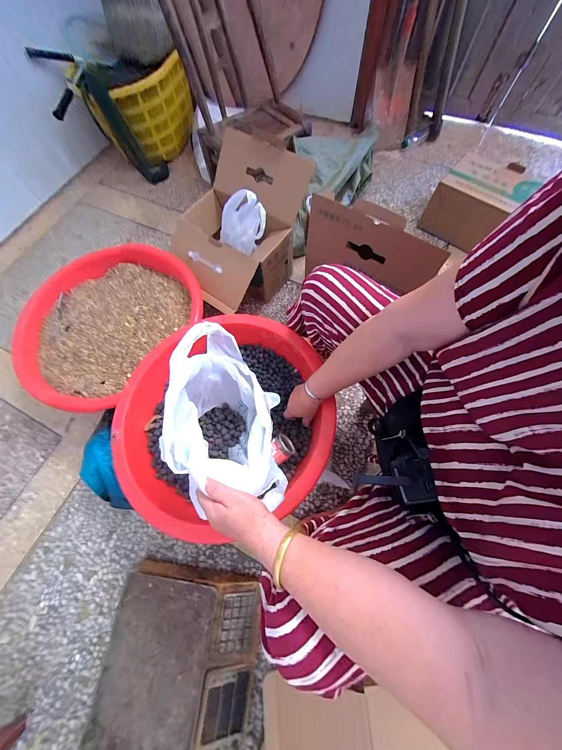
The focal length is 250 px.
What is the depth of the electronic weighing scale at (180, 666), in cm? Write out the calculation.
Edges: (169, 562), (169, 749)
True span ≈ 45.6 cm
Span in the image = 749 - 562 = 187 px
Distance = focal length · true span / span in the image = 250 · 45.6 / 187 = 61.0 cm
